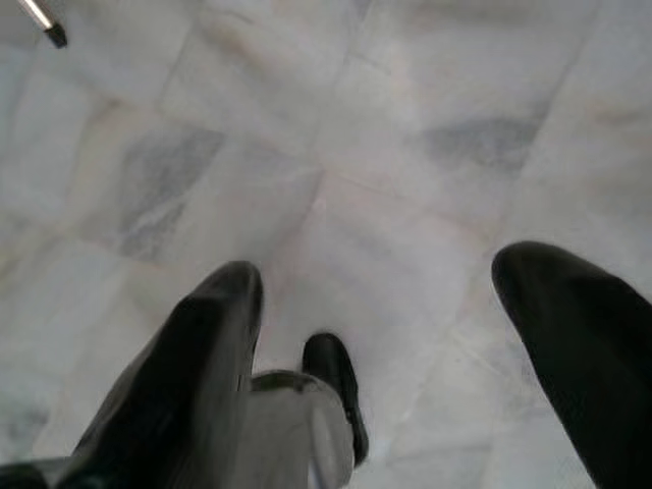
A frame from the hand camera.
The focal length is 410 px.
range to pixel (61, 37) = 80 centimeters
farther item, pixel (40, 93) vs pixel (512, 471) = Pixel (40, 93)
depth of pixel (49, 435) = 72 centimeters
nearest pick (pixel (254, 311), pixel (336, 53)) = Pixel (254, 311)
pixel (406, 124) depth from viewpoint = 66 centimeters
